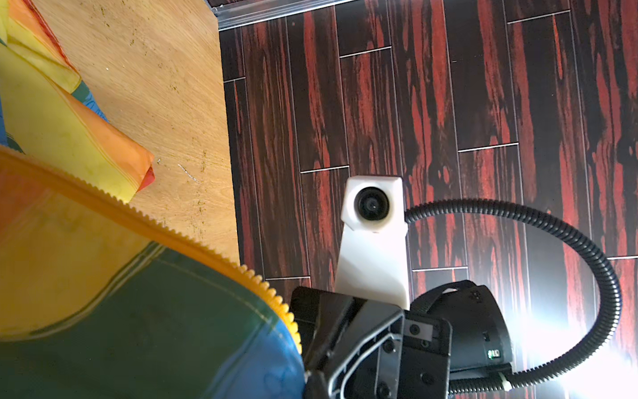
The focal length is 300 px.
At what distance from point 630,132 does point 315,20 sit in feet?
2.165

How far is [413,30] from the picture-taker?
26.75 inches

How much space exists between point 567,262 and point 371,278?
635mm

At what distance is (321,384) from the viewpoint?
8.2cm

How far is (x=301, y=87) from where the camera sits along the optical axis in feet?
2.304

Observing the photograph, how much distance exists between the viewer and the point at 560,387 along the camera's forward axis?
0.628m

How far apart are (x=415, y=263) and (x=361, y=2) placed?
54.8 cm

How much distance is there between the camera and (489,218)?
643 mm

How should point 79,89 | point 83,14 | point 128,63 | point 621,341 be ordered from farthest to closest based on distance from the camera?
point 621,341 > point 128,63 > point 83,14 > point 79,89

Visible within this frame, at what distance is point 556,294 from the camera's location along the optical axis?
62.8 cm

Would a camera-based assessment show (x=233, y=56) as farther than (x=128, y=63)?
Yes

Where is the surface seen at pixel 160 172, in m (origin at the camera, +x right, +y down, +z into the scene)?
(-0.224, -0.034, 0.410)

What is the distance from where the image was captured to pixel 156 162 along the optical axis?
0.405m

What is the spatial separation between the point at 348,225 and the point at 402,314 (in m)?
0.056

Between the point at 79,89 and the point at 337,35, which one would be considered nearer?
the point at 79,89

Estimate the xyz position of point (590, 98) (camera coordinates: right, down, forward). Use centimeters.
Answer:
(52.4, -18.1, 63.4)

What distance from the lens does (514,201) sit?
2.098 feet

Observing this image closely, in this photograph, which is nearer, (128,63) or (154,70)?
(128,63)

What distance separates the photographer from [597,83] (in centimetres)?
63.5

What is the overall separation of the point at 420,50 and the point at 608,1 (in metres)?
0.349

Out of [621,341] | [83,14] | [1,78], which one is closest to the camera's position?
[1,78]

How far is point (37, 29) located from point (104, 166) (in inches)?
4.58

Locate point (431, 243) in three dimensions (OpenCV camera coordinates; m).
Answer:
(0.239, 0.091, 0.655)
